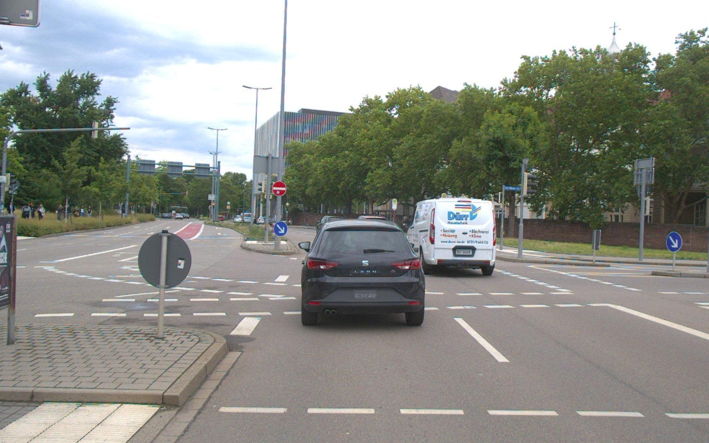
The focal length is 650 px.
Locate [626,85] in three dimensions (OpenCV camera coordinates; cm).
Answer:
(2481, -1179, 5869)

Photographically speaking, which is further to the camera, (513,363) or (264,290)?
(264,290)

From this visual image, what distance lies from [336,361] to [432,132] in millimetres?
69250

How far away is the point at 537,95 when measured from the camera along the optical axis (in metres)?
64.6

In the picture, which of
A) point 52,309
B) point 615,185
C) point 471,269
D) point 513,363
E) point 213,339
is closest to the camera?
point 513,363

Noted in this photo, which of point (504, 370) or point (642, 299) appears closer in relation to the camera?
point (504, 370)

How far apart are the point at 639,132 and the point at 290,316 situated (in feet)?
191

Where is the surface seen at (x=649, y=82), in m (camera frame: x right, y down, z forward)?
(28.33, -12.75, 61.78)

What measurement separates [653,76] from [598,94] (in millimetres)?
6404

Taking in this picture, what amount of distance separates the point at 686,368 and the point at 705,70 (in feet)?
186

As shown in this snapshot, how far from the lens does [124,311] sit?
1052cm

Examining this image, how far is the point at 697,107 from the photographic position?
61832mm

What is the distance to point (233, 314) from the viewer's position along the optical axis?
10.5 meters

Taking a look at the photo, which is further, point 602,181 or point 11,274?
point 602,181

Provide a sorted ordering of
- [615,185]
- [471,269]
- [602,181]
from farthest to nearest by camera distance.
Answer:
[615,185] > [602,181] > [471,269]

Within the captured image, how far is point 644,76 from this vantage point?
62672mm

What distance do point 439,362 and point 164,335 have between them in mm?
3177

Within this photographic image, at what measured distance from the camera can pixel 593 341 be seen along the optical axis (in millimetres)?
8351

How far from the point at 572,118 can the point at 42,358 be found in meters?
60.7

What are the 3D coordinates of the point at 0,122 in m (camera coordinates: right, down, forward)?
(-26.38, -7.07, 49.21)

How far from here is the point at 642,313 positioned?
11061 mm

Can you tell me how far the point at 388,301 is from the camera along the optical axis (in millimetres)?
8113

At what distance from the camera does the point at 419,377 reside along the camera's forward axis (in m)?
6.48
